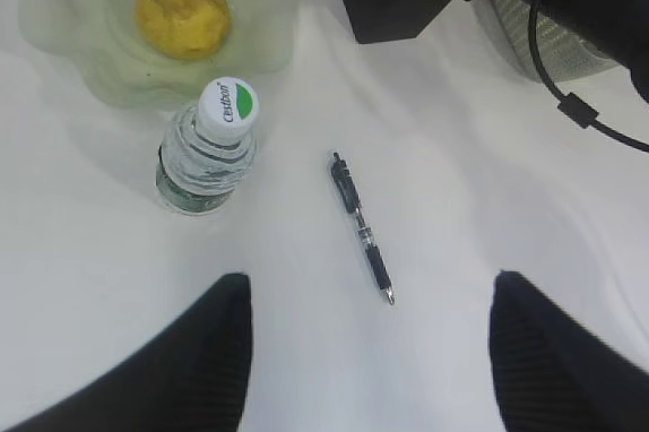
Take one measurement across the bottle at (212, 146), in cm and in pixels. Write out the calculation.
Real size ≈ 5.6 cm
Edges: (168, 129), (252, 161)
Apparent size = sqrt((252 - 168)^2 + (161 - 129)^2) = 90 px
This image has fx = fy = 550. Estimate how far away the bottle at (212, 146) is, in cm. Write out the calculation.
Distance = focal length * real size / apparent size = 550 * 5.6 / 90 = 34.2 cm
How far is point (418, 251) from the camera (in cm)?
52.9
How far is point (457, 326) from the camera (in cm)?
52.2
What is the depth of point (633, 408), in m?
0.071
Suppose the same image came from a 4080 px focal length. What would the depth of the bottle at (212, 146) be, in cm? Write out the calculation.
Distance = focal length * real size / apparent size = 4080 * 5.6 / 90 = 253.9 cm
